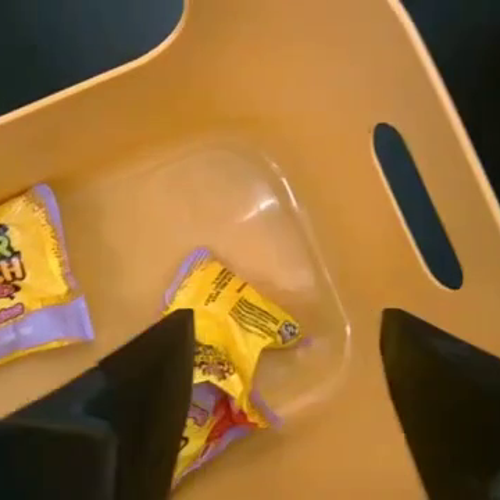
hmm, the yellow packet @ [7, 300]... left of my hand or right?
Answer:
Left.
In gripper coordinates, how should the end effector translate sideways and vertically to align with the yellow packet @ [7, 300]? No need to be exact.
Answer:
Left by 118 mm, down by 37 mm.
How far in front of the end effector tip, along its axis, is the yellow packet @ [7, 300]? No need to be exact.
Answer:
87 mm.
